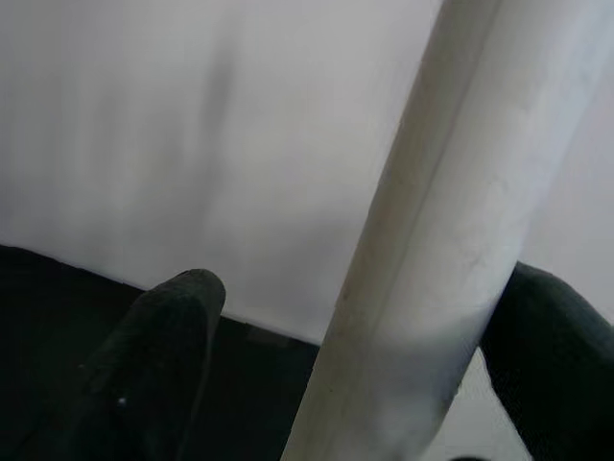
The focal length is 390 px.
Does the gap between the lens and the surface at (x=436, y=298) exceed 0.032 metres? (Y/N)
Y
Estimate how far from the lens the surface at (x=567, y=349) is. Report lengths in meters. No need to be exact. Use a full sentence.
Looking through the camera, the surface at (x=567, y=349) is about 0.07 metres away.
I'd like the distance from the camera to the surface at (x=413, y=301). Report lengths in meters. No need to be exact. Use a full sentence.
The surface at (x=413, y=301) has a depth from the camera of 0.08 metres.
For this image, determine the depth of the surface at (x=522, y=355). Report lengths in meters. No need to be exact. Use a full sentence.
The estimated depth of the surface at (x=522, y=355) from the camera is 0.07 metres.
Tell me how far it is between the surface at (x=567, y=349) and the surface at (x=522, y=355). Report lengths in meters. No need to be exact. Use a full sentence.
A string stretched from the surface at (x=567, y=349) to the surface at (x=522, y=355) would measure 0.01 metres.
